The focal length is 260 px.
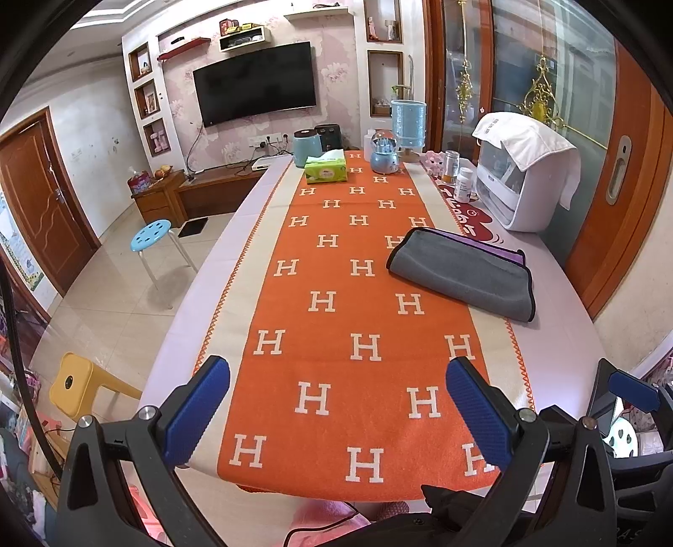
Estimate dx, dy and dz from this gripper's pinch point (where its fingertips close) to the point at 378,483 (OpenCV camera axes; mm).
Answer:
(52, 200, 106)

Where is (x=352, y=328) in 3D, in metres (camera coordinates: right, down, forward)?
(0.028, 0.068, 0.402)

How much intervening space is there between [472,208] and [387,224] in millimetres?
293

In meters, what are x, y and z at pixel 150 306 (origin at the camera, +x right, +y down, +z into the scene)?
(-1.322, 0.154, 1.515)

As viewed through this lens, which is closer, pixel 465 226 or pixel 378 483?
pixel 378 483

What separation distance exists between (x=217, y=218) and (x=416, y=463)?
248.0cm

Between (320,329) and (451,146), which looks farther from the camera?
(451,146)

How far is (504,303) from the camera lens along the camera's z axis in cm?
38.6

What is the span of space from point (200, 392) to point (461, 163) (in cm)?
115.1

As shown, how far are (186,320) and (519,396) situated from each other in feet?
1.919

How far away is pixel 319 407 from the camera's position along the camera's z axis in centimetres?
31.5

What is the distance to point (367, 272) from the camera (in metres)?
0.490

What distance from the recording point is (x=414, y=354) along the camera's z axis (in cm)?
36.0

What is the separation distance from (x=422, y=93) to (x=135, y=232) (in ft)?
10.620

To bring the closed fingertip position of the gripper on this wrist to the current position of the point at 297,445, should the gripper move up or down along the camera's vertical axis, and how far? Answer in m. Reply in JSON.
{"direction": "down", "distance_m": 0.167}

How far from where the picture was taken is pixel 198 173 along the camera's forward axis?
2.254 m

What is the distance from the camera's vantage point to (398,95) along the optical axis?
1720 millimetres

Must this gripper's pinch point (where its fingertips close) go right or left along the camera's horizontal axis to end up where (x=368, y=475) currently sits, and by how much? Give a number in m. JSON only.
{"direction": "right", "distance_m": 0.040}

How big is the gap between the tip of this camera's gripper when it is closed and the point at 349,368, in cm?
24.0

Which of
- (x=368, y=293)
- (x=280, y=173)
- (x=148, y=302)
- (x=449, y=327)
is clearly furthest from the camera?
(x=148, y=302)

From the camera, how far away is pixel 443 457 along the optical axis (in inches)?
9.81

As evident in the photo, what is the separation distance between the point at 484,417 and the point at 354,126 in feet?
7.985

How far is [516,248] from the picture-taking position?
52.0 cm

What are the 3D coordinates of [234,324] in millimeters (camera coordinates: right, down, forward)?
(-174, 68, 420)

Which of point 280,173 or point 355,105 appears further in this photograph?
point 355,105

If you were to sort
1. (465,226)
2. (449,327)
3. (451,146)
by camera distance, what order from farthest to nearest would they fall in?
(451,146) → (465,226) → (449,327)

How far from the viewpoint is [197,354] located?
379mm
